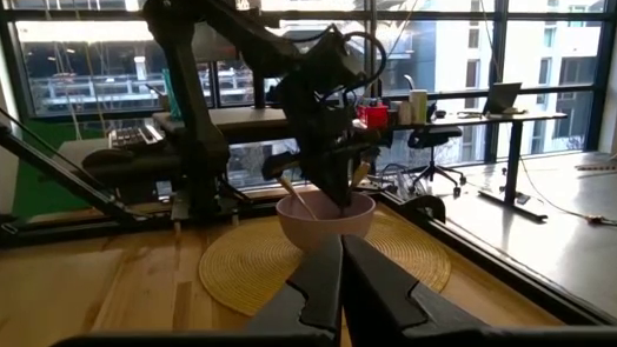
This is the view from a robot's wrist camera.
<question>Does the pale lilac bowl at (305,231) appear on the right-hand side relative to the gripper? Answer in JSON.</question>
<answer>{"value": false}</answer>
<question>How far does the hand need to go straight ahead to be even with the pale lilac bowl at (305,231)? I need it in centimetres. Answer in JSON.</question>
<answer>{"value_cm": 37.3}</answer>
